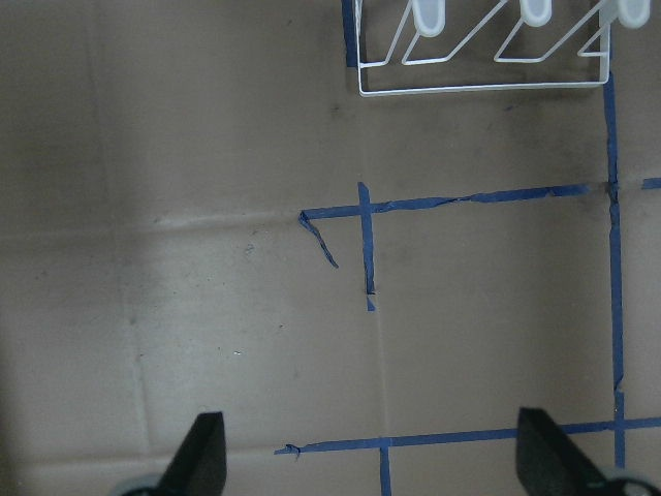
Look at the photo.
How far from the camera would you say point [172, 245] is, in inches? 18.9 inches
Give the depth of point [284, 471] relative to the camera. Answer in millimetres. 502 millimetres
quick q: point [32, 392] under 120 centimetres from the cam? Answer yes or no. Yes
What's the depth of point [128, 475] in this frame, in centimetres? 50.8 centimetres
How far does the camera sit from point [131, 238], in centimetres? 48.0 centimetres
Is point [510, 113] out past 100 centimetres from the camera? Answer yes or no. No
